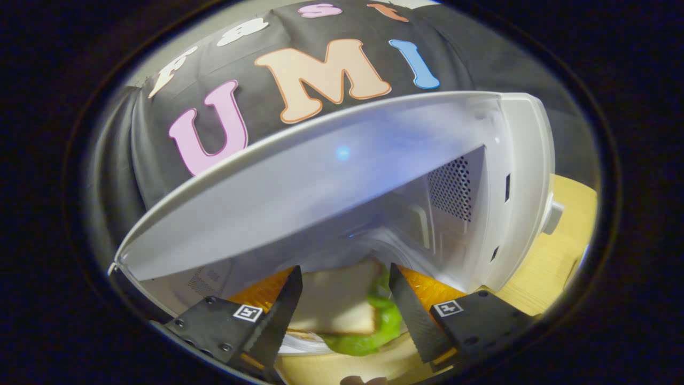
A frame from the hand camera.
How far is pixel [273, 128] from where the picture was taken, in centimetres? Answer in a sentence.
The camera is separated from pixel [273, 128] by 40.9 centimetres.
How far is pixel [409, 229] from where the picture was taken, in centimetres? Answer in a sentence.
The camera is separated from pixel [409, 229] by 21.3 centimetres.
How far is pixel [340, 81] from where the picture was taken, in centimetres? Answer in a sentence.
The camera is separated from pixel [340, 81] by 40.2 centimetres.
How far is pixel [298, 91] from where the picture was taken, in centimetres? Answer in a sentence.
The camera is separated from pixel [298, 91] by 38.9 centimetres.
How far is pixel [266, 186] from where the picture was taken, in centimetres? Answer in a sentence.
The camera is separated from pixel [266, 186] by 5.1 centimetres.
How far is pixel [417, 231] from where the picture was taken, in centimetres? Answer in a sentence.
The camera is separated from pixel [417, 231] by 19.2 centimetres.
